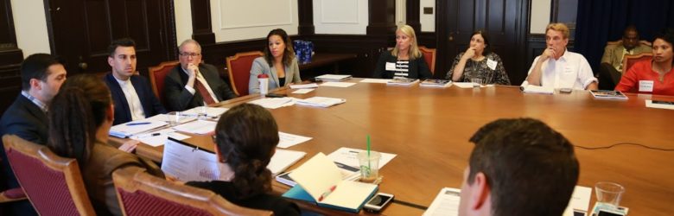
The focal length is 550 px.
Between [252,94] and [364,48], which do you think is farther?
[364,48]

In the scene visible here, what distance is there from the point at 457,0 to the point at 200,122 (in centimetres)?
460

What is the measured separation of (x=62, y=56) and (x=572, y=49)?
524cm

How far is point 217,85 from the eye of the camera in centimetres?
397

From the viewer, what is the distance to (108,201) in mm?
1745

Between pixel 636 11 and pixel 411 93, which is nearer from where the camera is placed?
pixel 411 93

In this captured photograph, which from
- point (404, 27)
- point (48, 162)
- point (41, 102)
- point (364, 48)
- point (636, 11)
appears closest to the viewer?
point (48, 162)

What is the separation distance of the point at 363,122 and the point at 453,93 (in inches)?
39.5

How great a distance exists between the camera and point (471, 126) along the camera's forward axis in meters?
2.63

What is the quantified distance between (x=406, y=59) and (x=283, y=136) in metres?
2.29

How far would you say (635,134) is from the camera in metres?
2.43

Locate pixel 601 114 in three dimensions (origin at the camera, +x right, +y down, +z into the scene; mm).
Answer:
(1381, 34, 2846)

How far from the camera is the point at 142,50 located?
493cm

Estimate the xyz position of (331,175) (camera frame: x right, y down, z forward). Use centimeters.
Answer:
(-2, 22, 179)

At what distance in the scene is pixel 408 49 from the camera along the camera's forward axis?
4582 millimetres

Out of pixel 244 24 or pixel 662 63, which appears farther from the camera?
pixel 244 24

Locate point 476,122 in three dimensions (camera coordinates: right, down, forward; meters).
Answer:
(0.69, 0.07, 2.71)

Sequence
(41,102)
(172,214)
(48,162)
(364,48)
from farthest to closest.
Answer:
(364,48) > (41,102) > (48,162) > (172,214)

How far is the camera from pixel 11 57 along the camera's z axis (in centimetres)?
392

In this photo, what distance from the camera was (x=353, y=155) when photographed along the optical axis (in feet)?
7.10

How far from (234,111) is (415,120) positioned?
1.45 meters

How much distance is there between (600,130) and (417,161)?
980 millimetres

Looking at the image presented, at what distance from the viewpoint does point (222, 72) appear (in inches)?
209
